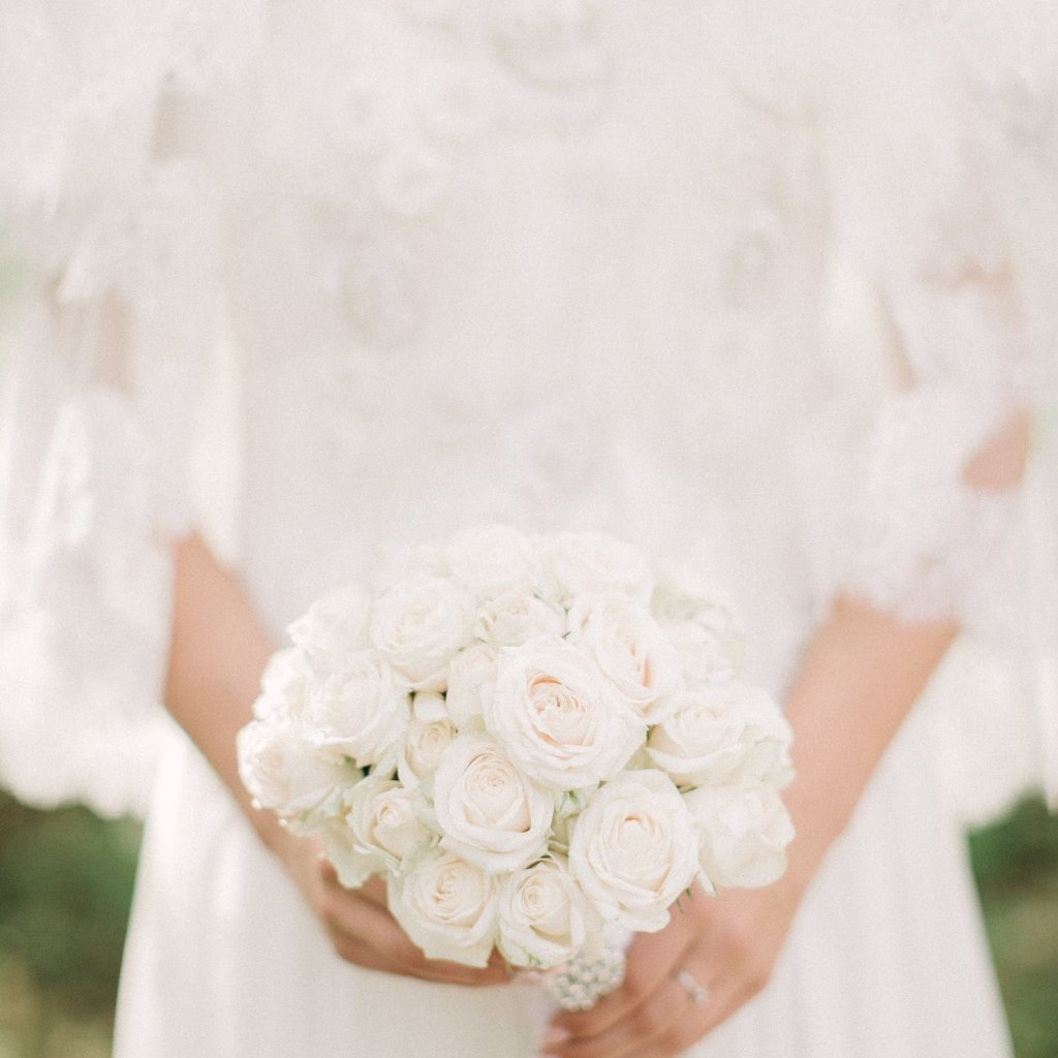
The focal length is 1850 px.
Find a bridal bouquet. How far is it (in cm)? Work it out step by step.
Position in the image: (522, 746)
Edges: (255, 708), (784, 780)
Size in the image = √((784 − 255)² + (780 − 708)²) = 534 px
True size ≈ 20.7 cm
Depth = focal length × true size ÷ size in the image = 1850 × 20.7 ÷ 534 = 71.7 cm
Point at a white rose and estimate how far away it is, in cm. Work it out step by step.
Position in the image: (634, 848)
Edges: (630, 929), (642, 770)
Size in the image = √((642 − 630)² + (929 − 770)²) = 159 px
True size ≈ 5.9 cm
Depth = focal length × true size ÷ size in the image = 1850 × 5.9 ÷ 159 = 68.6 cm
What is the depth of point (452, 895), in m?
0.70
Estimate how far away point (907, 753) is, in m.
0.94
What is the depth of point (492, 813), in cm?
68.8
